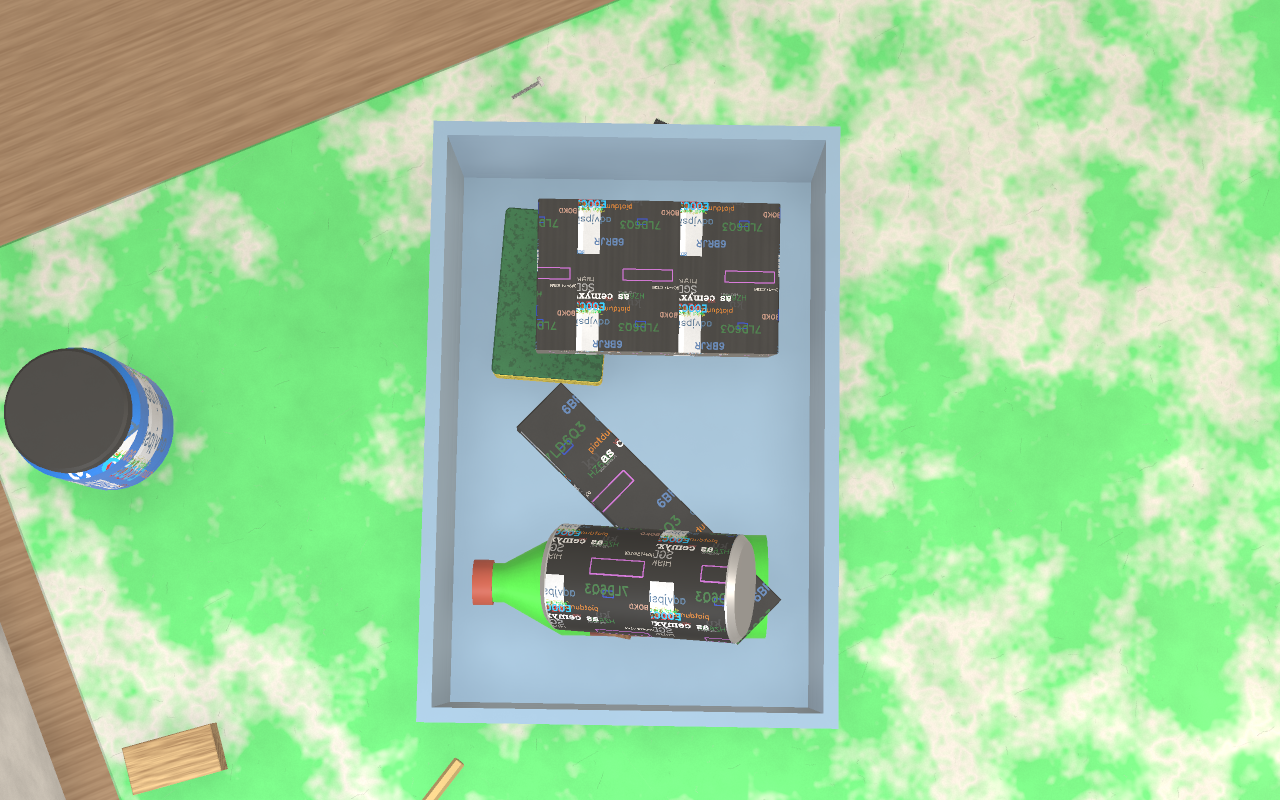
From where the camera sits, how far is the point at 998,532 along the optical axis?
135.0 centimetres

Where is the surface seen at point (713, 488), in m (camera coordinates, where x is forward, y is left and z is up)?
(1.351, -0.050, -0.061)

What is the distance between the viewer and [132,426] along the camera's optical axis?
126.2cm

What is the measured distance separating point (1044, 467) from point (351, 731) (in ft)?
1.658

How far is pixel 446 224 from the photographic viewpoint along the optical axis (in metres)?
1.265

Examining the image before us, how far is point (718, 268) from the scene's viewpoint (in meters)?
1.282

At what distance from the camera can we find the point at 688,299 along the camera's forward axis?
1.281m

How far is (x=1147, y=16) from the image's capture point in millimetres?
1394

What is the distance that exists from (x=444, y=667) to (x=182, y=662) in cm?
18.9

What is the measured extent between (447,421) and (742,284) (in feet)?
0.695

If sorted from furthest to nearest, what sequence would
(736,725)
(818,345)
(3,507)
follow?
(3,507) → (818,345) → (736,725)

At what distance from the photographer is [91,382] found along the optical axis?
1248 millimetres

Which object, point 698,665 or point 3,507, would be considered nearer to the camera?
point 698,665

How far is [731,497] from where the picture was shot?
1350 millimetres

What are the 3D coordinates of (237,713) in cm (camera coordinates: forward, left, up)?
(133.7, 27.2, -21.2)

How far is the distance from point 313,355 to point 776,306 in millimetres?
327

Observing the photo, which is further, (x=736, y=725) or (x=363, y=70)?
(x=363, y=70)
